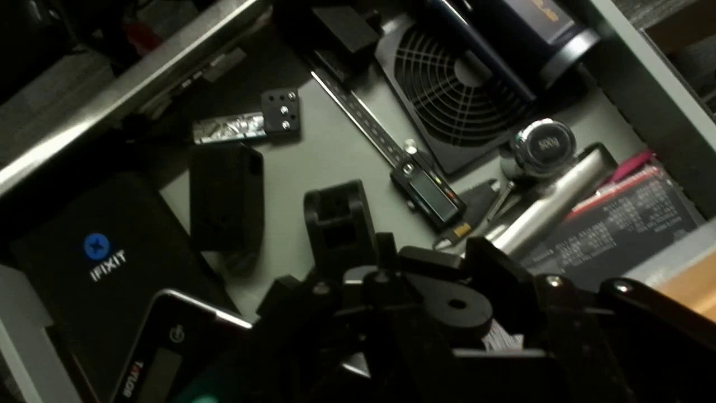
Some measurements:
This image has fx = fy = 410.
Question: how far between the digital caliper seen at (430, 196) and point (448, 240)
Measure in centimetres. Just the number.
Answer: 3.9

Question: Tell me the distance from the camera to the digital caliper seen at (430, 196). Measure in centimetres. Just the number.
Answer: 32.2

Question: In three-dimensional space, how far apart are point (597, 307) and point (173, 92) (centimetres)? Just the number.
Answer: 32.9

